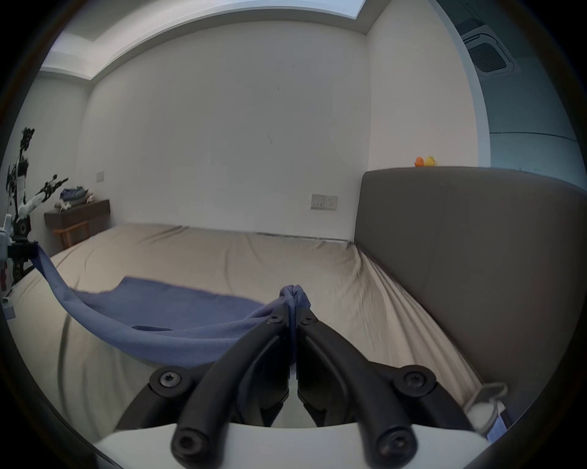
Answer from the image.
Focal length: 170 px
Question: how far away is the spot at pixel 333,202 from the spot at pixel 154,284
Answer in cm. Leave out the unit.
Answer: 109.3

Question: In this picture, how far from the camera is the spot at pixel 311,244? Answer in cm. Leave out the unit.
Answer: 105.4

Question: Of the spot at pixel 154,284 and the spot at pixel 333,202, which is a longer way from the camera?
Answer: spot at pixel 333,202

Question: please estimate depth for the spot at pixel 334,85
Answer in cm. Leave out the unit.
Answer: 89.6

